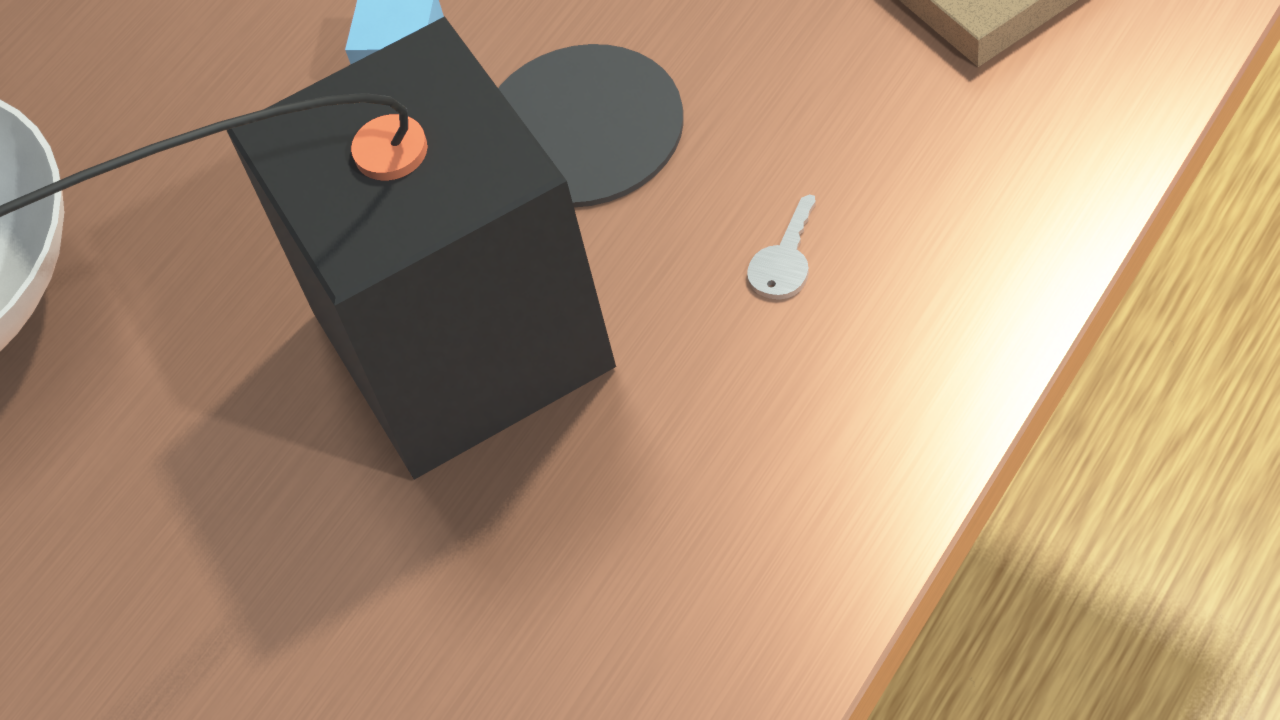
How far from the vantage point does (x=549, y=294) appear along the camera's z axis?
2.767 feet

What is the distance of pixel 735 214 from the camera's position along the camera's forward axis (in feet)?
3.110

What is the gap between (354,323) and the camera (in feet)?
2.597

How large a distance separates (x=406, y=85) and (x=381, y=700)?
0.254 meters

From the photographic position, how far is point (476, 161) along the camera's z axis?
805 millimetres

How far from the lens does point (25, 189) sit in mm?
985

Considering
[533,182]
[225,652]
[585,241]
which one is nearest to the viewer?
[533,182]

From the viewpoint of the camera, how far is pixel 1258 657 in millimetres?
1494

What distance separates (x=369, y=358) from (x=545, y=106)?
230 mm

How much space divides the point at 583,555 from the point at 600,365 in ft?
0.297

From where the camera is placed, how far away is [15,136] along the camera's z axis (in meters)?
0.978

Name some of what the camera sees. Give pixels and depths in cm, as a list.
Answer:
- coaster (599, 117): 98.7 cm

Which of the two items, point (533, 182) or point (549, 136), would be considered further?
point (549, 136)

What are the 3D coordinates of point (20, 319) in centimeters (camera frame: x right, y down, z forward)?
(-28.1, -1.8, 91.7)

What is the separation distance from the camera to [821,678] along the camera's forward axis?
0.814 metres

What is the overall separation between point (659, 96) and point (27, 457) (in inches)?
13.53

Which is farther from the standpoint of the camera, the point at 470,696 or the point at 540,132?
the point at 540,132

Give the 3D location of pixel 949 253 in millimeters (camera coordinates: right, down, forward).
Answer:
(141, -48, 919)
